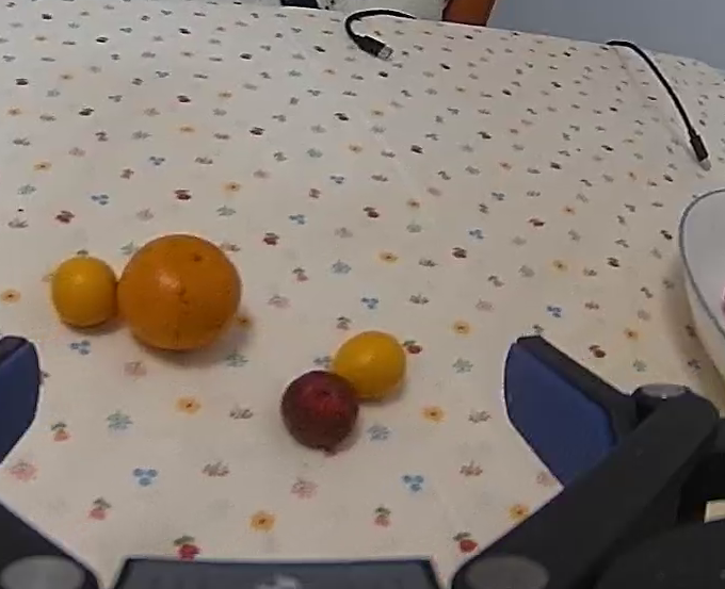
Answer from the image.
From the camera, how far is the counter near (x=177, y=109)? 405 millimetres
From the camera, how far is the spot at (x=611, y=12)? 1489 millimetres
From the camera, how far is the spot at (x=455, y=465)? 278 millimetres
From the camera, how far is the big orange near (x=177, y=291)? 263 millimetres
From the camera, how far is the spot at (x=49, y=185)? 331 millimetres
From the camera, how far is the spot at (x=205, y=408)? 269 millimetres
